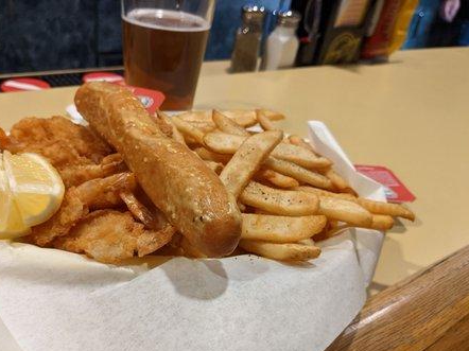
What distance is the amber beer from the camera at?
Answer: It's roughly 69.5 cm from the lens.
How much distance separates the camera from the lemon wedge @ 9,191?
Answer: Depth: 44.2 cm.
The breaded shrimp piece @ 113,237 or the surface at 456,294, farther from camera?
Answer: The surface at 456,294 is further.
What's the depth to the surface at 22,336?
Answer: Approximately 39.6 cm.
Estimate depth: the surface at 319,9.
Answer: 97.1 cm or so.
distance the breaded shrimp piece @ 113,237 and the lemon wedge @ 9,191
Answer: I'd say 6.6 cm.
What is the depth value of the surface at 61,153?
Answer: That's 50.5 cm.
